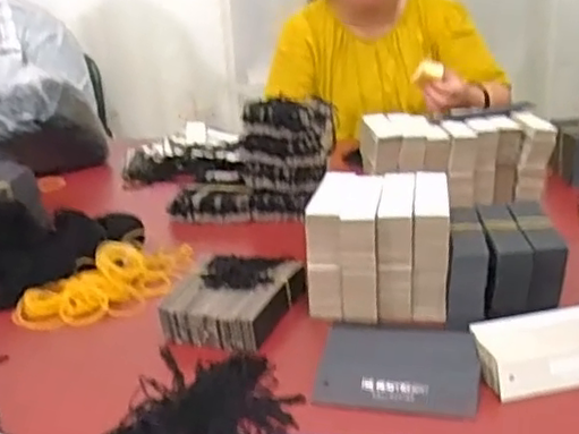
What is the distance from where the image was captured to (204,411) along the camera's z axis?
536mm

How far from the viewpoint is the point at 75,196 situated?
1.154m

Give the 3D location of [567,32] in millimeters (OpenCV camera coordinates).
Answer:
(731, -486, 1846)

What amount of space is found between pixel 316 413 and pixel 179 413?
103mm

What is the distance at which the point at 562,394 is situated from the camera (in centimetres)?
54.7

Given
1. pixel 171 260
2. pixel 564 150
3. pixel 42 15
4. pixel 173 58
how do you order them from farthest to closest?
pixel 173 58
pixel 42 15
pixel 564 150
pixel 171 260

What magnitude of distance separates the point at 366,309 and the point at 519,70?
1.479 m

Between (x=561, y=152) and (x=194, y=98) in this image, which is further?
(x=194, y=98)

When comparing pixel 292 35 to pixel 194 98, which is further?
pixel 194 98

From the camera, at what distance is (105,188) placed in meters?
1.217

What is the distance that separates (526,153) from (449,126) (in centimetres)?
10.9

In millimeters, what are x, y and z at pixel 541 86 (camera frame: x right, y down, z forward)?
(693, -358, 1937)

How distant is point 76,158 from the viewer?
1.227 meters

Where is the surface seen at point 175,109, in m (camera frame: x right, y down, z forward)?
(-0.312, -0.298, 2.057)

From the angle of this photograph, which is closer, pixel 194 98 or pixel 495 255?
pixel 495 255

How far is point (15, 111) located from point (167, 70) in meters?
0.907

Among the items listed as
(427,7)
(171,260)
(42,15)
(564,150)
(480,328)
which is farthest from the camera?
(42,15)

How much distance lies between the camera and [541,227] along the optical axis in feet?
2.232

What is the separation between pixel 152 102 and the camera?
81.24 inches

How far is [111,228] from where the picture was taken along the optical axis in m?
0.856

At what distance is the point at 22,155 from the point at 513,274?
817mm

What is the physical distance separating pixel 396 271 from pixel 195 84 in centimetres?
146.7

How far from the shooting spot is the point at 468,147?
36.30 inches
